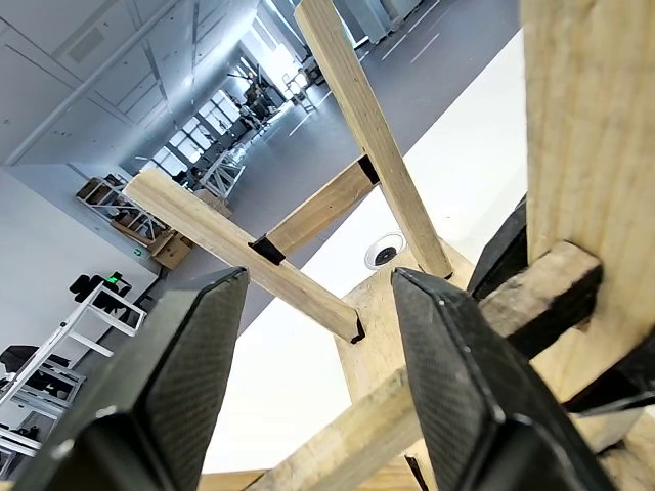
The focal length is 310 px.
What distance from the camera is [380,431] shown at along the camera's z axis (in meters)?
0.084

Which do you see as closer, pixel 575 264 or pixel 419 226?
pixel 575 264

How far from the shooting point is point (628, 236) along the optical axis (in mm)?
62

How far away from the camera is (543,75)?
0.195 feet

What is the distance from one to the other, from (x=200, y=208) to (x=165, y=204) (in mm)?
22

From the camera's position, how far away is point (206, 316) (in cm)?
7.2

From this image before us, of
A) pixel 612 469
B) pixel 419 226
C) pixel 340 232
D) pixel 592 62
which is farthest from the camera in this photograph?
pixel 340 232

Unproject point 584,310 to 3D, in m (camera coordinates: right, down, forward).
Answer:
(0.063, 0.012, 0.076)

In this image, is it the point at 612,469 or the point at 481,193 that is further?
the point at 481,193

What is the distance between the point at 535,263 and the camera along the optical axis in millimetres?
79

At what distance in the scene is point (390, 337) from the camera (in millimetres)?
256

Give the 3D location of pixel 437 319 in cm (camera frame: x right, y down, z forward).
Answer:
(2.3, 1.2, 6.6)

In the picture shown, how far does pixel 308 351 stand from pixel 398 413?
238mm

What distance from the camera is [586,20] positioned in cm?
4.6

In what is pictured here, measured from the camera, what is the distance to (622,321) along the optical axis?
0.072 m

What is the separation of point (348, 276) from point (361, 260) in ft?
0.081

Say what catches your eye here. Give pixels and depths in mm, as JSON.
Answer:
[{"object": "thin bar", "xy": [353, 435], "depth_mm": 86}]
